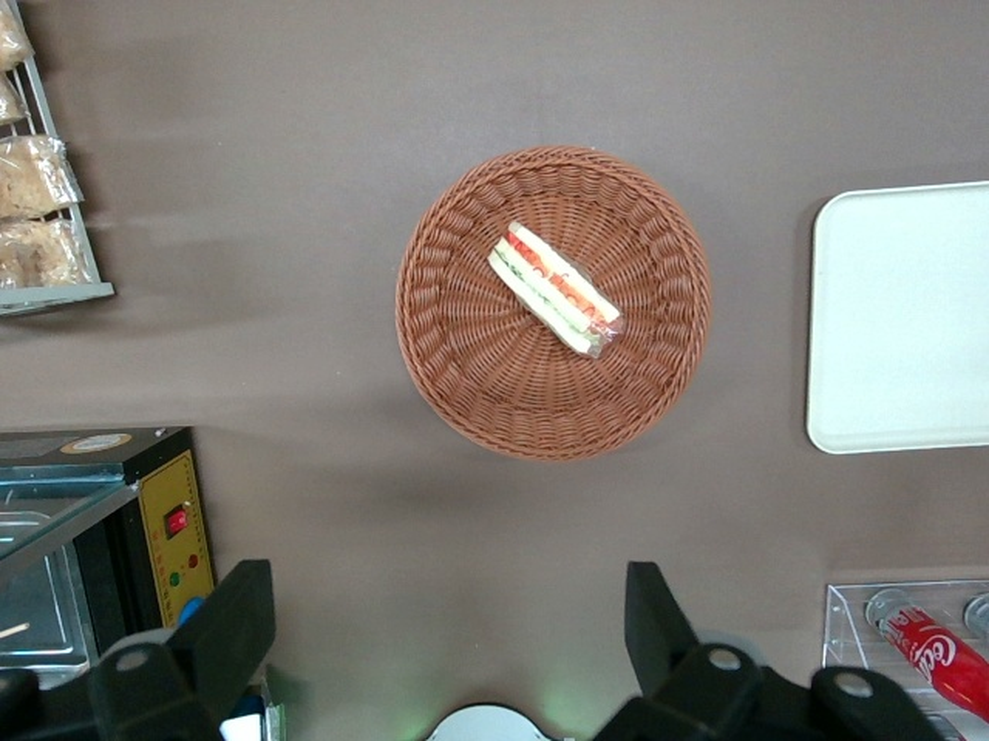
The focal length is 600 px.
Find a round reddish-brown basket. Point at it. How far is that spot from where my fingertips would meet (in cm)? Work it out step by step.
Where the fingertips would meet: at (454, 570), depth ≈ 16.3 cm
Round reddish-brown basket: at (450, 232), depth ≈ 57.0 cm
Ahead = object depth - fingertip depth = 57.0 - 16.3 = 40.7 cm
Right of the fingertips ≈ -3.4 cm
Down from the fingertips ≈ -19.2 cm
Distance = √(ahead² + right² + down²) = √(40.7² + (-3.4)² + (-19.2)²) = 45.1 cm
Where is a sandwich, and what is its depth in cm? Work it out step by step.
Pixel: (555, 287)
Edges: (533, 311), (574, 269)
Apparent size = √((574 - 533)² + (311 - 269)²) = 59 px
Actual size ≈ 5.0 cm
Depth = focal length · actual size / apparent size = 600 · 5.0 / 59 = 50.8 cm
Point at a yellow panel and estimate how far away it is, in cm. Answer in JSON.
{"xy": [169, 531], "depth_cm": 59.3}
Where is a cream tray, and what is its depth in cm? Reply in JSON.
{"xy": [904, 317], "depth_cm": 59.9}
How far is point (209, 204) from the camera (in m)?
0.60
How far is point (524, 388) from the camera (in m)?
0.62
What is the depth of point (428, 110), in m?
0.58
